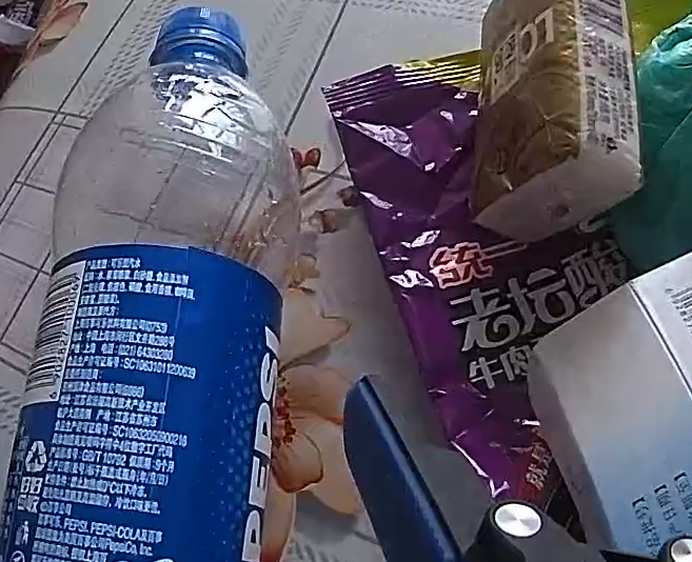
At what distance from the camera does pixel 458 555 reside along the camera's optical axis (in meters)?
0.080

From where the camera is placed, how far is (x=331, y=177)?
200mm

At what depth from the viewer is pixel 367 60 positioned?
21.6 cm

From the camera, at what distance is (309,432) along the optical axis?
0.553 ft

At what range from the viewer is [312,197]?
198mm

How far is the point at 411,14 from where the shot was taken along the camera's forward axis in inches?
8.79

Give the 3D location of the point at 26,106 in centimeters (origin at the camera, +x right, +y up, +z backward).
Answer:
(-12.6, 7.1, -23.1)

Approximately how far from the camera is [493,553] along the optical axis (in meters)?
0.079

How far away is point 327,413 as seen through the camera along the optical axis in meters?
0.171

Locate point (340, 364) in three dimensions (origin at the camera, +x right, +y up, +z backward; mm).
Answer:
(-1, -23, -177)

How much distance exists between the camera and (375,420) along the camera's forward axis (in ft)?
0.345

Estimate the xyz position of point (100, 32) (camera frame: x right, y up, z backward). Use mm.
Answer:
(-101, 107, -247)

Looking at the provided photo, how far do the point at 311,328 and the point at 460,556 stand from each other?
108mm
